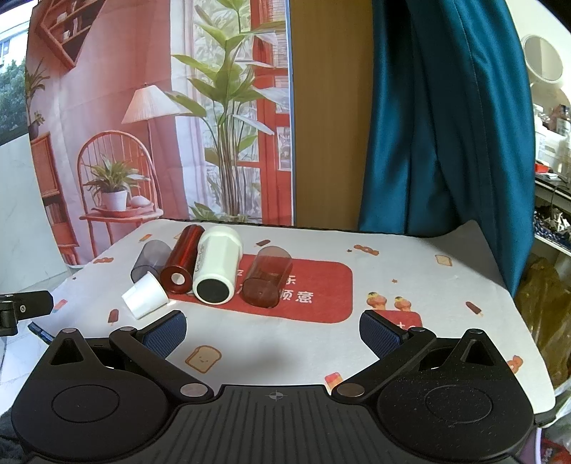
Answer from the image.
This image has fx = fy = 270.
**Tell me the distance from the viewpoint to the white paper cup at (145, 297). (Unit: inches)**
15.6 in

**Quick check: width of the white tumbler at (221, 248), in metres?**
0.072 m

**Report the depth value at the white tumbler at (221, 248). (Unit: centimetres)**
45.5 cm

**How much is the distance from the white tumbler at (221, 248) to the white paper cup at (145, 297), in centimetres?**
15.3 cm

